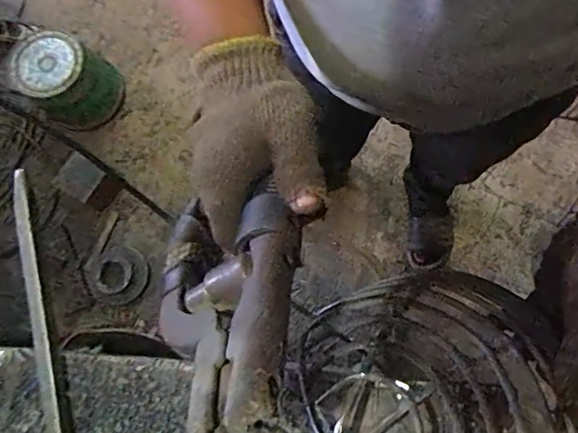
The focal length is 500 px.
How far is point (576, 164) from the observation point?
1.183m

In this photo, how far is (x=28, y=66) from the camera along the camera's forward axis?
1.215m

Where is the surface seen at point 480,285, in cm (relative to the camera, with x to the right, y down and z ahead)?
(15.5, 5.6, 39.0)

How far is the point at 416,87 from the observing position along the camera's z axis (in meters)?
0.320

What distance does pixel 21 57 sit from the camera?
122.4cm

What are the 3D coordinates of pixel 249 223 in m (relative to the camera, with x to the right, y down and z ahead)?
(-0.020, 0.004, 0.291)

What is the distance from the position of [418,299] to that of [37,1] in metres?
1.514

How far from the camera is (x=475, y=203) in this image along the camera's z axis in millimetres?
1205

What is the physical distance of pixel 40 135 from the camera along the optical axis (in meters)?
1.373

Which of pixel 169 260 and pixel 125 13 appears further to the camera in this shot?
pixel 125 13

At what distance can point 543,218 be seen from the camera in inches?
46.36

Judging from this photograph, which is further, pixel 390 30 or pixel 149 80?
pixel 149 80

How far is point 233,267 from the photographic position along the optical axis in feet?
0.915

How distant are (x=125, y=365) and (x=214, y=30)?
1.274 meters

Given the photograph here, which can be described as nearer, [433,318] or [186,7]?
[433,318]

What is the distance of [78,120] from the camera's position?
125.8cm

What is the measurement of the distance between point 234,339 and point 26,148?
4.300ft

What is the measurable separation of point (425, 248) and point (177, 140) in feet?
2.276

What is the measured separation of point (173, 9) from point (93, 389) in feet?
4.222

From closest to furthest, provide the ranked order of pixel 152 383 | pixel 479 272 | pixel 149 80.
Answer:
1. pixel 152 383
2. pixel 479 272
3. pixel 149 80

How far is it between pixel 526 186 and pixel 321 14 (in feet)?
3.487

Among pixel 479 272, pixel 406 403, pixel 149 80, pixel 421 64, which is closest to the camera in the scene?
pixel 406 403

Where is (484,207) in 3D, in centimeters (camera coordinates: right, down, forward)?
(49.1, -2.2, 120.0)
